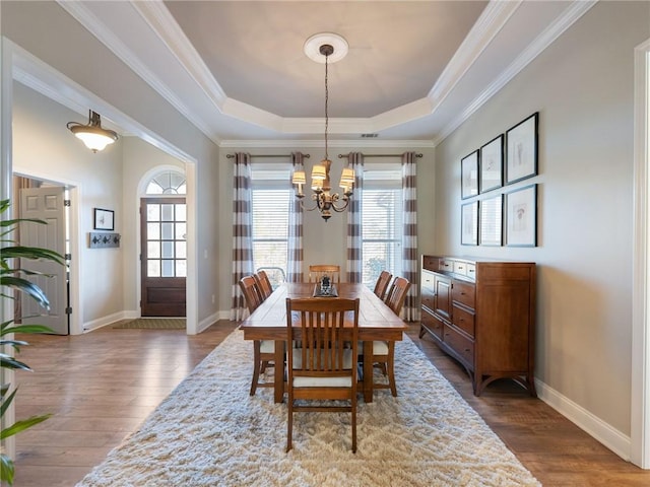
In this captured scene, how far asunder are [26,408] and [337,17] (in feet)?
12.8

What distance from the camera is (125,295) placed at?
5.12 metres

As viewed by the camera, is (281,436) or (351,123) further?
(351,123)

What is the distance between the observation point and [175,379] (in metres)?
2.83

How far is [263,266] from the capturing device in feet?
16.6

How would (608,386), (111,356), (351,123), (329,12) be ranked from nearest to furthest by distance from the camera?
(608,386) < (329,12) < (111,356) < (351,123)

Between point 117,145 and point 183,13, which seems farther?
point 117,145

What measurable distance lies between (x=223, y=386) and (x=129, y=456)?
91cm

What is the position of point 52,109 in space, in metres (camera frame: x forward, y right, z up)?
(3.84, -3.48, 1.72)

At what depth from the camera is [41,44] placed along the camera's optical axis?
1885mm

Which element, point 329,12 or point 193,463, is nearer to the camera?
point 193,463

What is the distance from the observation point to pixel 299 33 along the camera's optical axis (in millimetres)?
2602

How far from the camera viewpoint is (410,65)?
122 inches

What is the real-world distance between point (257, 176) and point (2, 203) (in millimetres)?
3896

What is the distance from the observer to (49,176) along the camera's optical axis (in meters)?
3.78

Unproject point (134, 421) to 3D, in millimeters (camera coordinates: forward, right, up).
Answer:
(2188, -1382, -1294)

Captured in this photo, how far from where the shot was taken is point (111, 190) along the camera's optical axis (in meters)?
4.84

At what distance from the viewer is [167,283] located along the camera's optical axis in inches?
201

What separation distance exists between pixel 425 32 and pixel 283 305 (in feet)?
8.65

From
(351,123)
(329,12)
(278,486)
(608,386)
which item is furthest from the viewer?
(351,123)

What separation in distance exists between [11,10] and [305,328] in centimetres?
247

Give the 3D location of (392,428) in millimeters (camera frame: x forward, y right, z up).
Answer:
(2061, 462, -1267)

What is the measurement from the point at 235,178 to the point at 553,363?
4.49 meters
